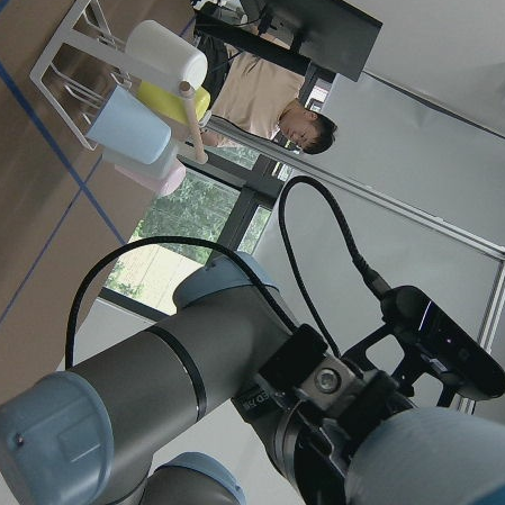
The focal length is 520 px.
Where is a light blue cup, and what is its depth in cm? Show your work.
Location: (126, 127)
Endpoints: (117, 152), (147, 108)
Apparent size = sqrt((147 - 117)**2 + (152 - 108)**2) = 53 px
Actual size ~ 6.4 cm
Depth = focal length * actual size / apparent size = 520 * 6.4 / 53 = 62.8 cm
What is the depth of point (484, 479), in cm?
14.0
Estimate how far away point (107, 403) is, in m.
0.327
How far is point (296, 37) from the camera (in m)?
1.160
